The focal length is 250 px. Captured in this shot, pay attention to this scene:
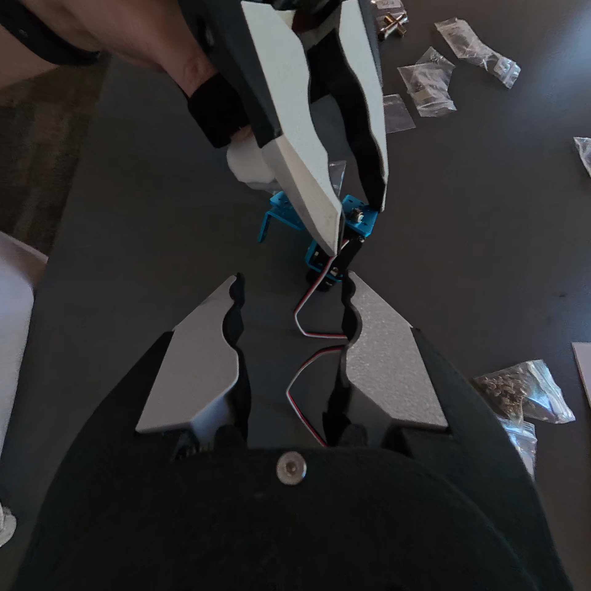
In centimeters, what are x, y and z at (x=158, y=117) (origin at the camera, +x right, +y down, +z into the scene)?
(-11.4, -14.9, 20.7)

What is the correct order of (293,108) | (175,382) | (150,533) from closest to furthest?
(150,533), (175,382), (293,108)

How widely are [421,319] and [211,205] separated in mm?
183

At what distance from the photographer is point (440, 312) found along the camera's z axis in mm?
190

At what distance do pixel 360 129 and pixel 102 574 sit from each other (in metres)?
0.18

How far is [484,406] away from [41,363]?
223 mm

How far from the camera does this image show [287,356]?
0.556 ft

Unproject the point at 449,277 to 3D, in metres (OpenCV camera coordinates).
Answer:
(0.123, -0.014, 0.199)

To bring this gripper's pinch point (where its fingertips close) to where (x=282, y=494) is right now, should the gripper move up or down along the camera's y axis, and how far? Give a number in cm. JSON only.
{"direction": "down", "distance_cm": 5.1}

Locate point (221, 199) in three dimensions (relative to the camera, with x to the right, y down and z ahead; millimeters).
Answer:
(-58, -75, 194)

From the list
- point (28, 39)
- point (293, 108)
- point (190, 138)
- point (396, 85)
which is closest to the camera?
point (293, 108)

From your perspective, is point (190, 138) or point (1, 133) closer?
point (190, 138)

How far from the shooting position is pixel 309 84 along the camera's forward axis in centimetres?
10.4

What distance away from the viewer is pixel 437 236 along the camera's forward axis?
20.8cm

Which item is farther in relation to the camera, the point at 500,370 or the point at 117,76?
the point at 117,76

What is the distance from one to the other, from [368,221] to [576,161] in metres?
0.27

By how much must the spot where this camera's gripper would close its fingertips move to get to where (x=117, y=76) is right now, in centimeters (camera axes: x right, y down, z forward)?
(-15.1, -17.6, 6.0)

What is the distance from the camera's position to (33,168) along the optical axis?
4.166ft

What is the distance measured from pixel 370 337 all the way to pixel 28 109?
2.20m

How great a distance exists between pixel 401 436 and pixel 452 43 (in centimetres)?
40.1

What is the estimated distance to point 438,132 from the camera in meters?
0.24

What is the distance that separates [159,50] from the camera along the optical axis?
10.7cm

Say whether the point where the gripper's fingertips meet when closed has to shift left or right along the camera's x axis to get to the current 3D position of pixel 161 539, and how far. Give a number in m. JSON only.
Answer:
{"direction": "left", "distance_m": 0.021}

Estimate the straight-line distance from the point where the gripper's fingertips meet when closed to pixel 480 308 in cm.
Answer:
15.4

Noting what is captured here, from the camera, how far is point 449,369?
2.99 inches

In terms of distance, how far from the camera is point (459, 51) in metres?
0.27

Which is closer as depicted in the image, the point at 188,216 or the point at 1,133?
the point at 188,216
